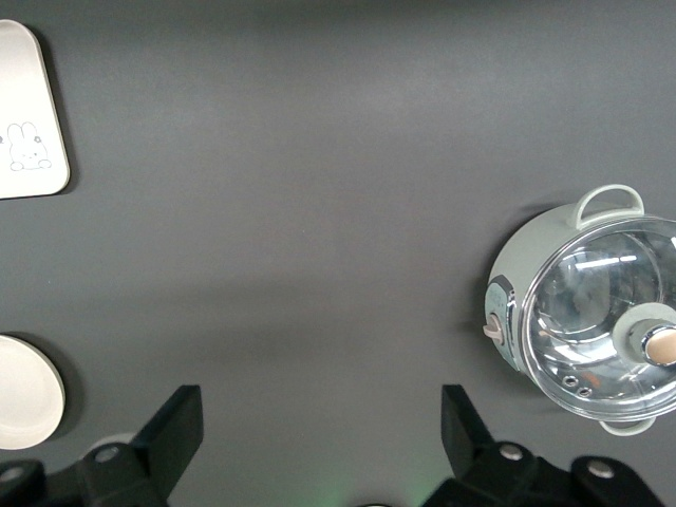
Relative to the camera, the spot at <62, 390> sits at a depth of 62.7 cm.
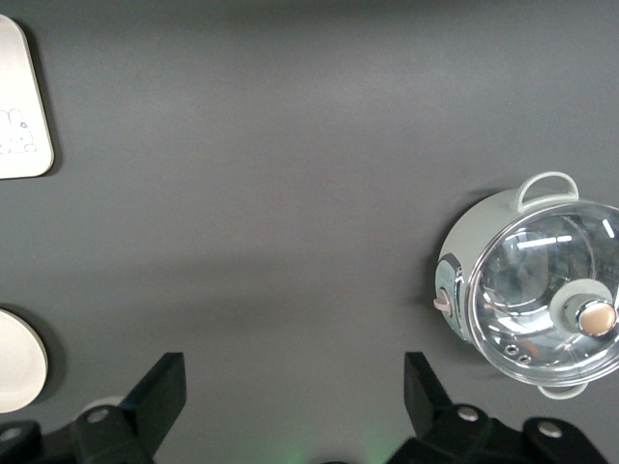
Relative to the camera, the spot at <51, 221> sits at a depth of 58.4 cm.
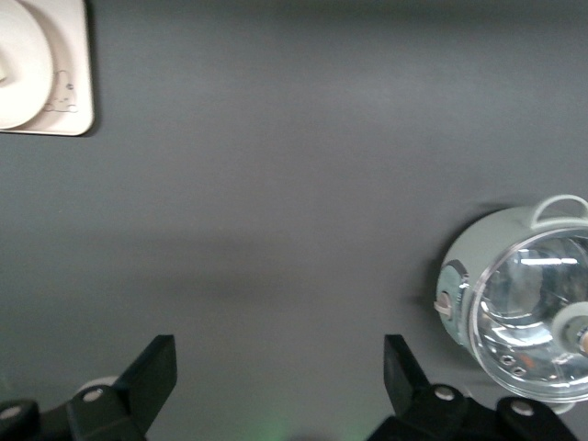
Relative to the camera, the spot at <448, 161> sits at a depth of 53.8 cm.
